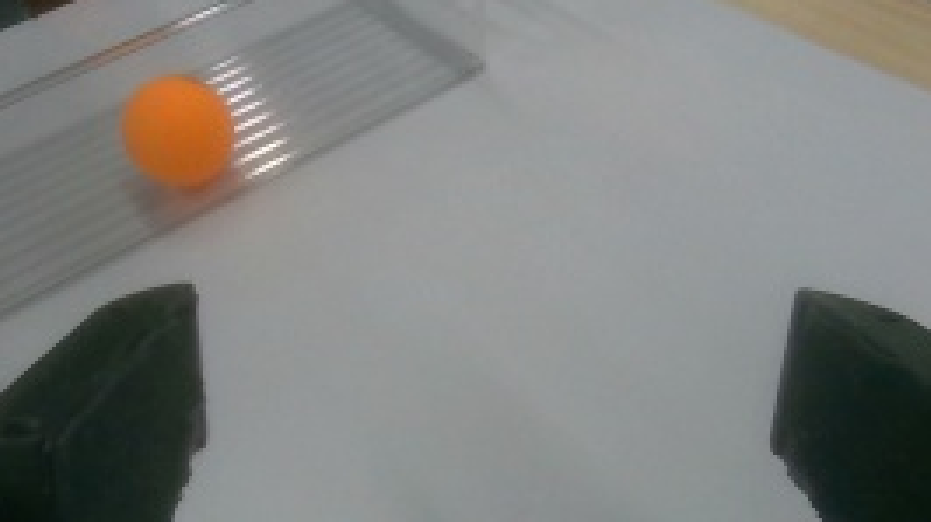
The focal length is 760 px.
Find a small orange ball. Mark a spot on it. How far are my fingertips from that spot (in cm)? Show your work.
Where the fingertips would meet: at (478, 317), depth ≈ 11.2 cm
Small orange ball: at (176, 117), depth ≈ 26.4 cm
Forward = object depth - fingertip depth = 26.4 - 11.2 = 15.2 cm
Right of the fingertips ≈ -9.3 cm
Down from the fingertips ≈ -6.0 cm
Straight-line distance = √(forward² + right² + down²) = √(15.2² + (-9.3)² + (-6.0)²) = 18.8 cm
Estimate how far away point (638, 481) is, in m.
0.20
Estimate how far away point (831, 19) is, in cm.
36.2
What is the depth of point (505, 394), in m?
0.22
